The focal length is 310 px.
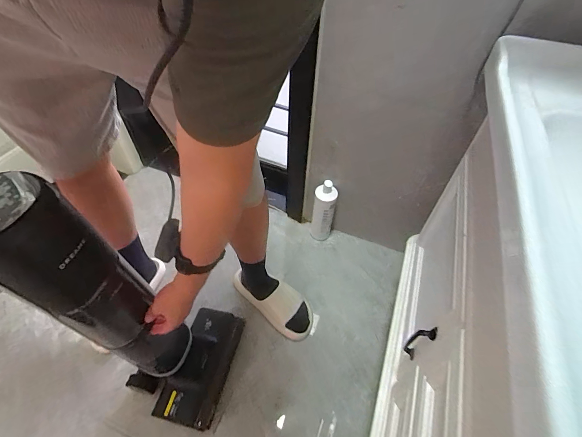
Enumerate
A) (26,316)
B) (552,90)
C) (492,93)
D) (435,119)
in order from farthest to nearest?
(26,316) > (435,119) > (552,90) > (492,93)

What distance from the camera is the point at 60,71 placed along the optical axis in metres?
0.506

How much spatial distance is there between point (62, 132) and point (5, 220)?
24.5 cm

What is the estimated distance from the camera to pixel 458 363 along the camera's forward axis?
0.337 m

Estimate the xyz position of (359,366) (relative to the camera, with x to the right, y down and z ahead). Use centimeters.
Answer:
(19.9, 42.3, 89.2)

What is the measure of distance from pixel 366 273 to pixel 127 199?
0.774m

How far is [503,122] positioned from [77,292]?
0.617 meters

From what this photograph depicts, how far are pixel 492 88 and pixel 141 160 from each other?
1.299m

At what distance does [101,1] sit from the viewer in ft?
1.249

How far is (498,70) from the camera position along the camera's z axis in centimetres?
42.0

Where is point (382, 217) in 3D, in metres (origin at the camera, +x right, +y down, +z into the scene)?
(0.314, -0.005, 1.033)

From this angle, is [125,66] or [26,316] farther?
[26,316]

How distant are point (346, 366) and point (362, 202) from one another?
0.513 metres

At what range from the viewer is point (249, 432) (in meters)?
0.813

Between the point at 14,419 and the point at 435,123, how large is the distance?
1310 mm

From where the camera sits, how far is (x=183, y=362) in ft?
2.601

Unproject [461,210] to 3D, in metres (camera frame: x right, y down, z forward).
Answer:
(0.281, -0.014, 0.494)

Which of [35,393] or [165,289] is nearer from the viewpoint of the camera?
[165,289]

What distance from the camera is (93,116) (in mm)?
566

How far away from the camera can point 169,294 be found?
0.551 metres

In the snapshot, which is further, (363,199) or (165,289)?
(363,199)

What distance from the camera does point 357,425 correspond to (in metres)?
0.810

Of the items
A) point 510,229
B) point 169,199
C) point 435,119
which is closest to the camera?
point 510,229
